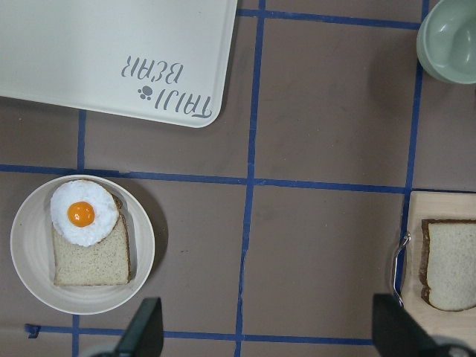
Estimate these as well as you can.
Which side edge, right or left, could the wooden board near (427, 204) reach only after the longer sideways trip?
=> left
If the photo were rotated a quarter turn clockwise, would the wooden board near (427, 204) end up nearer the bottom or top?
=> bottom
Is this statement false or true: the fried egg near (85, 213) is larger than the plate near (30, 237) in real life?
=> false
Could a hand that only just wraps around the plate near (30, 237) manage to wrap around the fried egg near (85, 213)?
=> yes
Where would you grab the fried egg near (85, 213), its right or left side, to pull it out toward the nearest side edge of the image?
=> left
